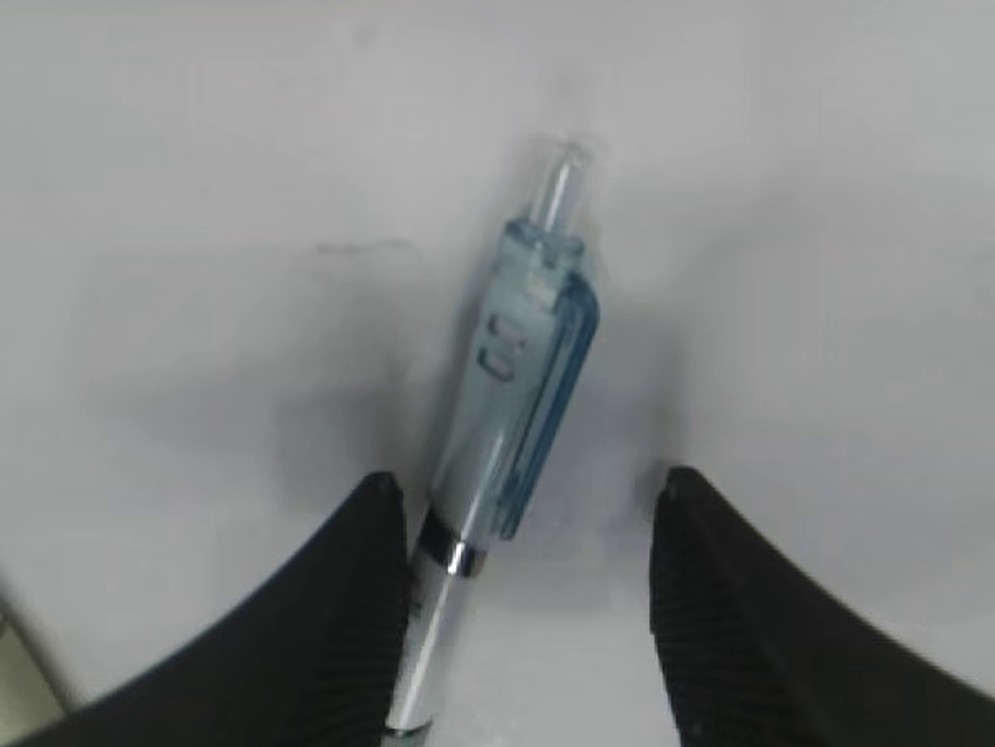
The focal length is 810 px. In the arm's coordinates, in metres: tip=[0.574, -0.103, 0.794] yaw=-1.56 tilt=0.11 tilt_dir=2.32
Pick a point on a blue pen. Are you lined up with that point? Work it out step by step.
Blue pen: pixel (514, 407)
Where the gripper would land: (524, 494)
Error right in the image ~ -0.002 m
Error up in the image ~ 0.017 m
Image right, in the arm's axes = (cos(yaw), sin(yaw)) = (cos(-1.56), sin(-1.56)) = (0.011, -1.000)
Image up, in the arm's axes = (-sin(yaw), cos(yaw)) = (1.000, 0.011)
Move = error right * image right + error up * image up = -0.002 * (0.011, -1.000) + 0.017 * (1.000, 0.011) = (0.017, 0.002) m
Target = tip + move = (0.574, -0.103) + (0.017, 0.002) = (0.591, -0.101) m
Distance to move = sqrt(0.017**2 + 0.002**2) = 0.017 m
Lined up (within 0.02 m)? 0.017 < 0.02, so yes
